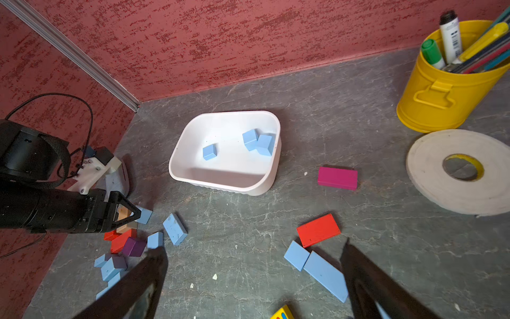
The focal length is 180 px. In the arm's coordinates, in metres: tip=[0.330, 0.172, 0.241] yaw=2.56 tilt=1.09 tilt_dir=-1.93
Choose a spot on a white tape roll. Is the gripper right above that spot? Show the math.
White tape roll: at (464, 171)
Where the gripper would land: (308, 274)
Gap right in the image ~ 0.238 m
Gap up in the image ~ 0.118 m
Image right, in the arm's axes = (cos(yaw), sin(yaw)) = (cos(2.56), sin(2.56)) = (-0.836, 0.549)
Image up, in the arm's axes = (-sin(yaw), cos(yaw)) = (-0.549, -0.836)
Move = gap right * image right + gap up * image up = 0.238 * (-0.836, 0.549) + 0.118 * (-0.549, -0.836) = (-0.264, 0.032) m
New position = tip + move = (0.330, 0.172) + (-0.264, 0.032) = (0.066, 0.204) m
Distance to move = sqrt((-0.264)**2 + 0.032**2) = 0.266 m
Lined up (within 0.02 m)? 0.266 >= 0.02, so no
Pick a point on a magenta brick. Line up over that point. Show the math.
Magenta brick: at (337, 177)
Where the gripper would land: (308, 274)
Gap right in the image ~ 0.070 m
Gap up in the image ~ 0.131 m
Image right, in the arm's axes = (cos(yaw), sin(yaw)) = (cos(2.56), sin(2.56)) = (-0.836, 0.549)
Image up, in the arm's axes = (-sin(yaw), cos(yaw)) = (-0.549, -0.836)
Move = gap right * image right + gap up * image up = 0.070 * (-0.836, 0.549) + 0.131 * (-0.549, -0.836) = (-0.130, -0.071) m
New position = tip + move = (0.330, 0.172) + (-0.130, -0.071) = (0.200, 0.101) m
Distance to move = sqrt((-0.130)**2 + (-0.071)**2) = 0.148 m
Lined up already (within 0.02 m)? 0.148 >= 0.02, so no
